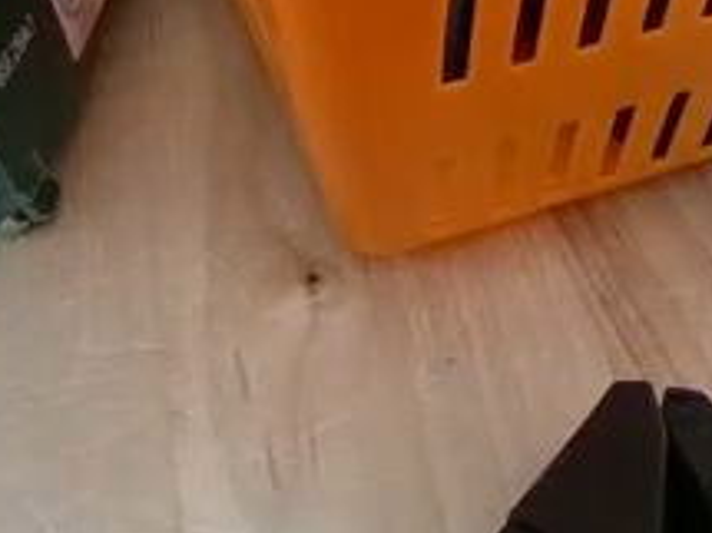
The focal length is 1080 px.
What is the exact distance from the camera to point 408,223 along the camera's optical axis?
0.11m

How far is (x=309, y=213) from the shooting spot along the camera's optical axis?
0.12 m

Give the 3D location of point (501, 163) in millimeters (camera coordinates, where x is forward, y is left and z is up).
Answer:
(104, -14, 10)

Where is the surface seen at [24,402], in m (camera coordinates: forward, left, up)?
(0.106, 0.030, -0.012)

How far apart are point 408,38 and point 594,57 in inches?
0.76

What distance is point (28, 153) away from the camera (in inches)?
4.49

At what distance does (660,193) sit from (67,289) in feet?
0.21

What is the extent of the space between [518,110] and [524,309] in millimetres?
22

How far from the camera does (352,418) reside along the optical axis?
10.2 centimetres

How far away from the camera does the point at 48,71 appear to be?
4.64 inches

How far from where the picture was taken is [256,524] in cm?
9.7

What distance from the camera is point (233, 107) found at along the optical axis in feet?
0.42

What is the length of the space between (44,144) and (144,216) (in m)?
0.01

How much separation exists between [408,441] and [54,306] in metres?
0.04

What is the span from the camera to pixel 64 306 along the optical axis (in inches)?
4.41

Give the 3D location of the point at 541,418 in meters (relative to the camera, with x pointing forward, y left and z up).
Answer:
(0.101, -0.018, -0.014)

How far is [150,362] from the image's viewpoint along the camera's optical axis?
10.8 cm

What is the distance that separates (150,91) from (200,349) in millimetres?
36
